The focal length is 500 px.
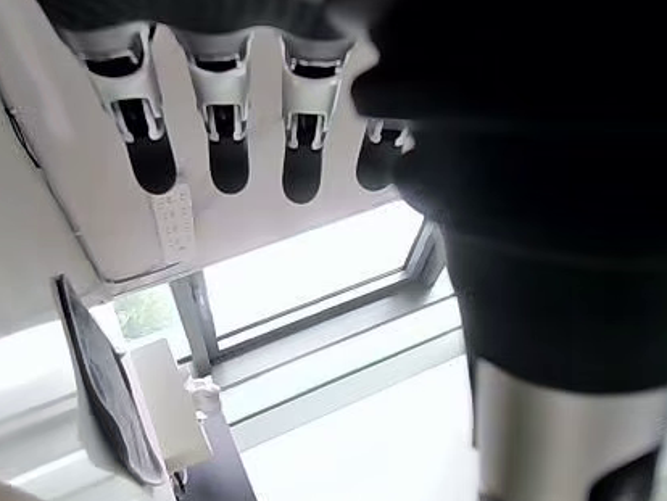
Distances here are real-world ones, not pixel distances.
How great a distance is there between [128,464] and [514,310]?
513 mm

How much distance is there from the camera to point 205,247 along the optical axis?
3.458ft

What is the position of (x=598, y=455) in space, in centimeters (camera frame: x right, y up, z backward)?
(3.3, -2.6, -6.3)

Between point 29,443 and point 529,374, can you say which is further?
point 29,443

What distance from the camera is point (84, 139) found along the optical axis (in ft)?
2.411

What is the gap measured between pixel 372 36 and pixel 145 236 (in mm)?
951

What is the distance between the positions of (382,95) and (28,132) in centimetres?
77.1

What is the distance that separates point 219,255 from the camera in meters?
1.104

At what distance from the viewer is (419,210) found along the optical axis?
6.2 centimetres

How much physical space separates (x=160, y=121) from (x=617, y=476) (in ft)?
0.455

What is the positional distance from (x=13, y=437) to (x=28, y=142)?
0.587 m

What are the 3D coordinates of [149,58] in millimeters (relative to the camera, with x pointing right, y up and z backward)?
(-45, 47, -124)

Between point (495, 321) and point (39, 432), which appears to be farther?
point (39, 432)

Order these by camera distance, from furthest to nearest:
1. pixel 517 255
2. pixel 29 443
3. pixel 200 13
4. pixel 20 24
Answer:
pixel 20 24 → pixel 29 443 → pixel 200 13 → pixel 517 255

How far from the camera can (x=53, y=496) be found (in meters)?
0.254

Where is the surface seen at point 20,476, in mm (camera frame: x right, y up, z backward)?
(-150, -107, -222)

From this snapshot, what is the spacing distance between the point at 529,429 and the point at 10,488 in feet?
0.801

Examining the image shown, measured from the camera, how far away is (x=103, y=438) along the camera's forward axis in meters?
0.427

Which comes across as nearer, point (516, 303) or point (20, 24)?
point (516, 303)

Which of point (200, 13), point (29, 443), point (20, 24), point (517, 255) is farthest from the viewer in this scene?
point (20, 24)

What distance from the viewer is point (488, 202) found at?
54mm

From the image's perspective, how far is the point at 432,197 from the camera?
0.059 m

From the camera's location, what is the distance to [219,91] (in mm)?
147
